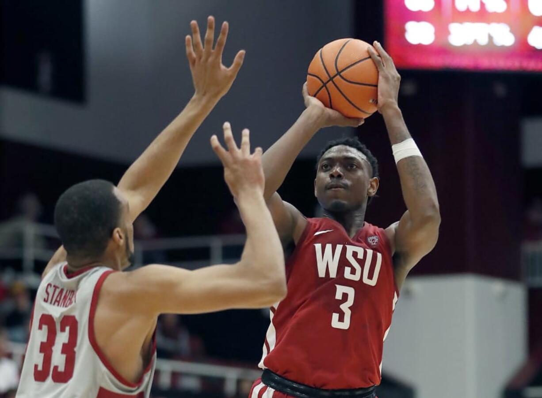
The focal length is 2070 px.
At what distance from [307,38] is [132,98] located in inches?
216

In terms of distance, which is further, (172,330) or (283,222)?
(172,330)

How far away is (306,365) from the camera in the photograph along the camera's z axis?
987 centimetres

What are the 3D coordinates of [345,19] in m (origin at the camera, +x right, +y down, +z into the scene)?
(1.29, -3.10, 35.72)

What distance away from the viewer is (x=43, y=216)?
37.8 metres

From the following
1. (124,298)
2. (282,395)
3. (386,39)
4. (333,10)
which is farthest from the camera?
(333,10)

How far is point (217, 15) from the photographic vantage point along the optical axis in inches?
1502

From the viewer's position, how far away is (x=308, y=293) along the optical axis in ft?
33.1

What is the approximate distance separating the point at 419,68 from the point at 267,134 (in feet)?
41.1

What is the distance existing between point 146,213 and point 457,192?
14761 mm

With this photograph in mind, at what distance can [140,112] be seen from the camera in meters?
41.2

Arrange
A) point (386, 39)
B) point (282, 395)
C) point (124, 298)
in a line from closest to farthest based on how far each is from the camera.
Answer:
point (124, 298) < point (282, 395) < point (386, 39)

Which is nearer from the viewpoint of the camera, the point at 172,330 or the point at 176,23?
the point at 172,330

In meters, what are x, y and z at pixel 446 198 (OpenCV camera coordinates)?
(2.48, 0.00, 29.27)

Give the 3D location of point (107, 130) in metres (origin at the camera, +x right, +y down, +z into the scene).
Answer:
(-3.25, -1.36, 41.09)

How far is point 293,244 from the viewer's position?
34.4 feet

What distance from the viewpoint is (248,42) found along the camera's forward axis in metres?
37.9

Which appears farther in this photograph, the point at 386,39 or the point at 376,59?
the point at 386,39

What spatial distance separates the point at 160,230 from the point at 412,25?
1710cm

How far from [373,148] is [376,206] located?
4.20 feet

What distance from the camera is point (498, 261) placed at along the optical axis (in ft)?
100

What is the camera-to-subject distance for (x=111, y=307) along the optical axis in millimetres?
7539

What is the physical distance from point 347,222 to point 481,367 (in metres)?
18.9
